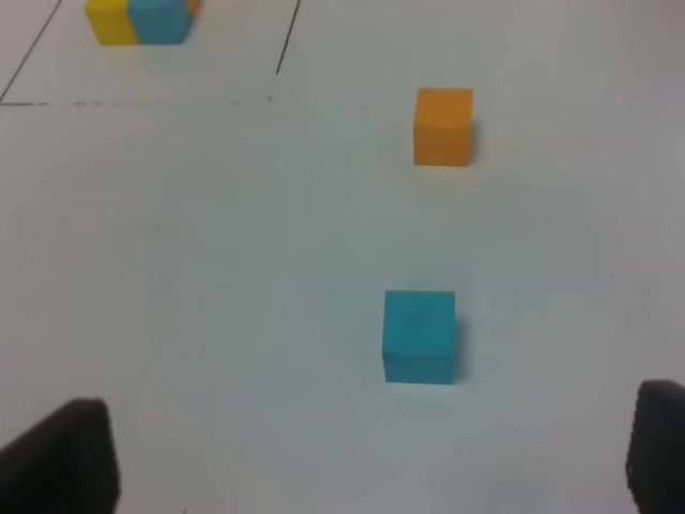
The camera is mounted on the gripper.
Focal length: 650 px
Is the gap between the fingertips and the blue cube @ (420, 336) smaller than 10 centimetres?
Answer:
no
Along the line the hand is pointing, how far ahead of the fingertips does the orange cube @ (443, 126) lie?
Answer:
357 millimetres
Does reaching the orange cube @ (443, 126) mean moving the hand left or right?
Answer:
right
